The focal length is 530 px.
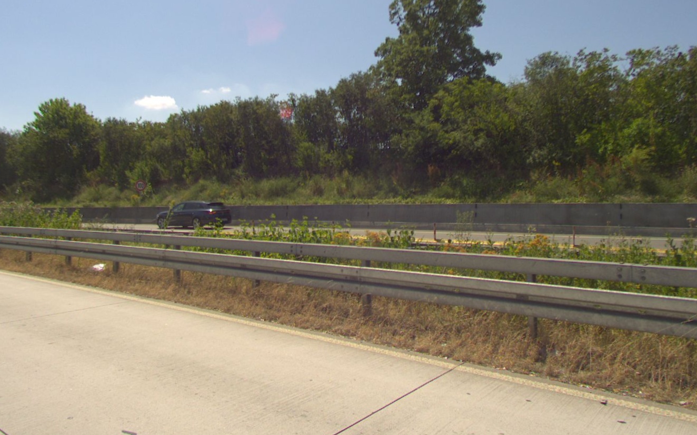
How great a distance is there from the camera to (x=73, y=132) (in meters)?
43.6

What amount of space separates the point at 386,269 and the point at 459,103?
18.6m

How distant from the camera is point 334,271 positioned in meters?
6.47

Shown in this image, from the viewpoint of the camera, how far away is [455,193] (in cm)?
2325

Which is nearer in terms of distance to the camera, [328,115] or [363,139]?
[363,139]

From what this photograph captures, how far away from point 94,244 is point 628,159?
61.2 ft

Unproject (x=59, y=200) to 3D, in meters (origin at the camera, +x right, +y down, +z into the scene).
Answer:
(-23.15, -1.27, 40.25)

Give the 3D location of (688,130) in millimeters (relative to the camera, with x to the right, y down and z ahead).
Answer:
(12793, -3211, 20897)

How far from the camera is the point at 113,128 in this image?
3994cm

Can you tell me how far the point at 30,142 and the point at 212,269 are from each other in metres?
44.0

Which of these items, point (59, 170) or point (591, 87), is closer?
point (591, 87)

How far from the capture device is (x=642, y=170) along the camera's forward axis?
65.0 feet

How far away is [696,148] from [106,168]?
125 feet

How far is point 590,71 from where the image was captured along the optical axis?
2178 centimetres

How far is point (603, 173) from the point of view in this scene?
2047cm

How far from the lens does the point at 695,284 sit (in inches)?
179

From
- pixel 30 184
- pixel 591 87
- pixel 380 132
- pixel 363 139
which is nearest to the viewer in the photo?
pixel 591 87

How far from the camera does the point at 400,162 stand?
88.8ft

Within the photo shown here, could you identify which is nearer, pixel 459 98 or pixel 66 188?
pixel 459 98

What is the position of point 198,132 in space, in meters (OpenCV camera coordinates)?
(-11.14, -6.14, 37.87)

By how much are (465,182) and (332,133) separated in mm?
10818

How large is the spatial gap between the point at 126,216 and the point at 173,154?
5.25 m

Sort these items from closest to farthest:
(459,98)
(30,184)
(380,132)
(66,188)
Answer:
1. (459,98)
2. (380,132)
3. (66,188)
4. (30,184)
